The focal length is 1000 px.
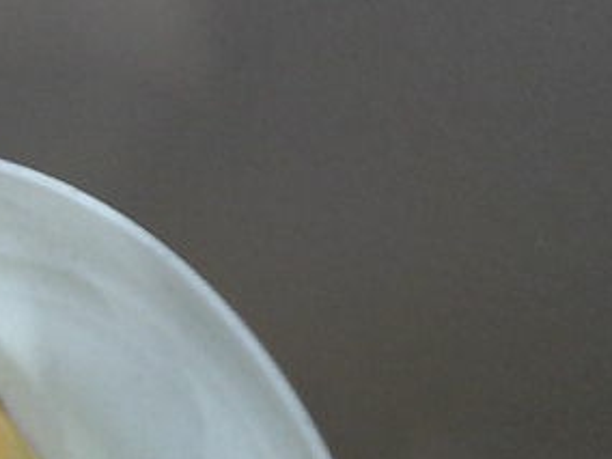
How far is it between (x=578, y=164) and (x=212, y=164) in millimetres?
90

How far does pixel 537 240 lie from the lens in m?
0.225

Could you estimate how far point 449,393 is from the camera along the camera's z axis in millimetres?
230

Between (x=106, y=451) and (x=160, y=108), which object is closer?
(x=106, y=451)

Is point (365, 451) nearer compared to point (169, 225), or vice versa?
point (365, 451)

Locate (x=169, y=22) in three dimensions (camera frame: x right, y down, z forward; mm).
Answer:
(-36, -54, 258)

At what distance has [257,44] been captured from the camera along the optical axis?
249 mm

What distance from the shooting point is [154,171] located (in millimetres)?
258

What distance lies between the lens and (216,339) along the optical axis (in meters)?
0.177

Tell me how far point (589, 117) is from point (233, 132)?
0.087 m

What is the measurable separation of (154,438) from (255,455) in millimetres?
21

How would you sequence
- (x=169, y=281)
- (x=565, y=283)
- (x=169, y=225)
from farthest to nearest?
(x=169, y=225)
(x=565, y=283)
(x=169, y=281)

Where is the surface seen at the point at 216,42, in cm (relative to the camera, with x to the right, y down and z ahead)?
(-2.3, -4.8, 25.3)

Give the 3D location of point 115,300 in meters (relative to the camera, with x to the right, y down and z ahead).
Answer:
(-0.035, 0.013, 0.184)

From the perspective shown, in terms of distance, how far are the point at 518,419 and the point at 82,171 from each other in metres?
0.128

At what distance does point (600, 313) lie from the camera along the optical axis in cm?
22.0

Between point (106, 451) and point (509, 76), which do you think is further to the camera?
point (509, 76)

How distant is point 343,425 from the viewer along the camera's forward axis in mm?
238

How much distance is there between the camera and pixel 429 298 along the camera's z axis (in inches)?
9.16

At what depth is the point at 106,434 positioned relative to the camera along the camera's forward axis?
189mm

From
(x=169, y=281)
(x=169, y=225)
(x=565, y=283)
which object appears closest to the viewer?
(x=169, y=281)

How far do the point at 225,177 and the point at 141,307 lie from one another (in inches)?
2.94

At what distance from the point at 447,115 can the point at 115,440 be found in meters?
0.105
